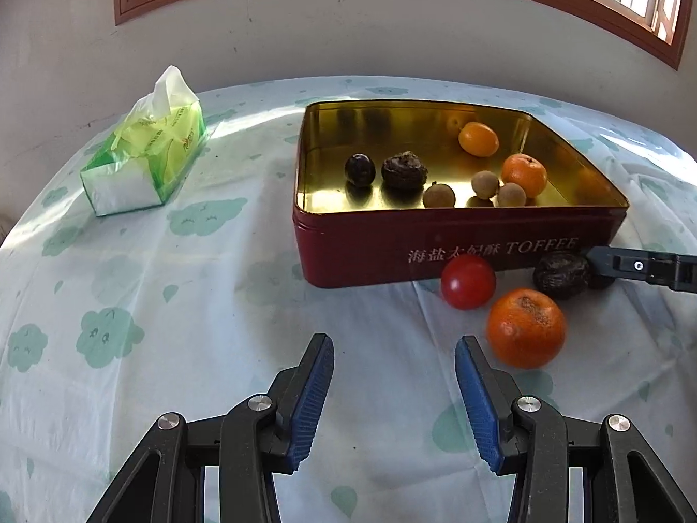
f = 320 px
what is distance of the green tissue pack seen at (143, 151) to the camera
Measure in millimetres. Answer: I'd estimate 196 mm.
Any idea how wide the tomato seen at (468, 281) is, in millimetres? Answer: 30 mm wide.
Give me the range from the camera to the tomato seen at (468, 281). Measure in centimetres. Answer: It's about 16.2 cm away.
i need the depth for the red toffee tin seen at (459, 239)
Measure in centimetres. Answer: Maybe 17.1 cm.
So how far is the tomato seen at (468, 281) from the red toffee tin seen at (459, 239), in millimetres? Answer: Somewhere around 24 mm.
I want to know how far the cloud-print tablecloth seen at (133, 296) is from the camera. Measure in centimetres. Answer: Looks like 15.7 cm.
